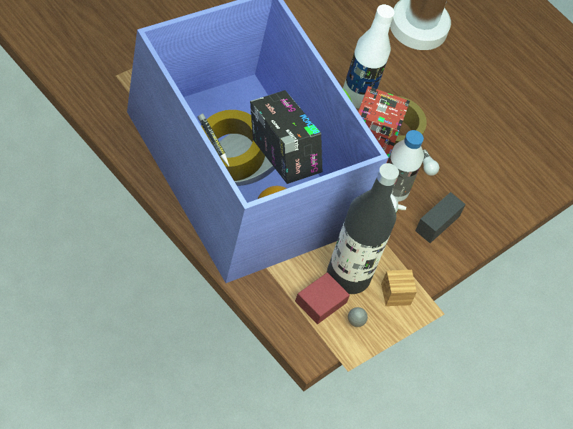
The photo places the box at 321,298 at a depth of 2.37 meters.
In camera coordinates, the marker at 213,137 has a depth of 2.36 meters.
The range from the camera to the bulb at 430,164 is 2.57 meters.
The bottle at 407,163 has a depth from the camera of 2.45 meters.
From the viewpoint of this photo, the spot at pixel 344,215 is 2.41 meters away.
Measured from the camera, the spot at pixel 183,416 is 3.18 meters away.
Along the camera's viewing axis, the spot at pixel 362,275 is 2.37 meters out.
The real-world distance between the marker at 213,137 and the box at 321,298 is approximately 0.32 meters.
